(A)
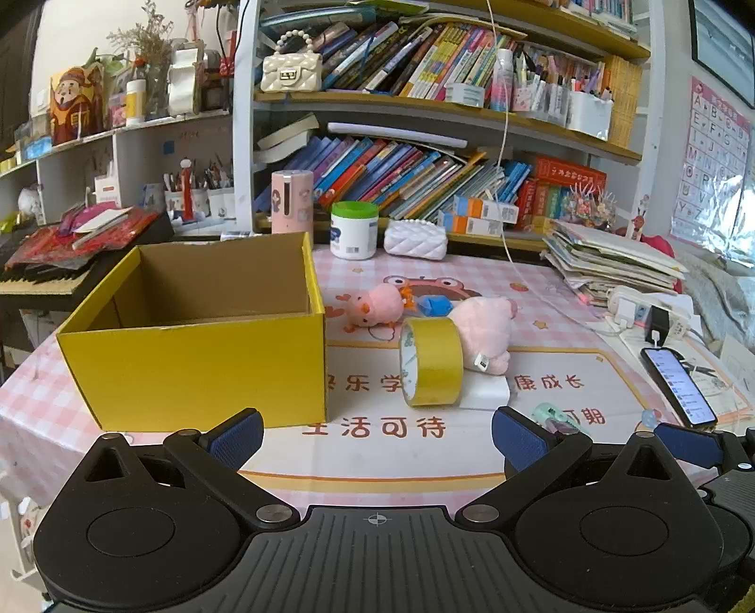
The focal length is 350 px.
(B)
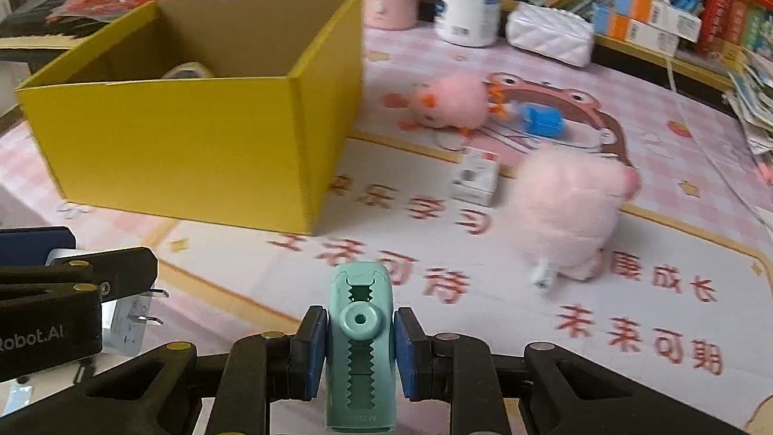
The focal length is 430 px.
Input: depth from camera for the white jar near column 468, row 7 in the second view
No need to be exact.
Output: ~525 millimetres.
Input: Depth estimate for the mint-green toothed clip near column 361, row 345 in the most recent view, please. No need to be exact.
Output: ~133 millimetres.
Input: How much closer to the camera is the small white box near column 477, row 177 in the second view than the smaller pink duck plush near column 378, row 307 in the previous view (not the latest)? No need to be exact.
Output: 128 millimetres.
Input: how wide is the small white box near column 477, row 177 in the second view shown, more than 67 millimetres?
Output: No.
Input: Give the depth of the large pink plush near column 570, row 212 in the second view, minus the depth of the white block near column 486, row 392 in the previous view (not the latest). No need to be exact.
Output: -108 millimetres.
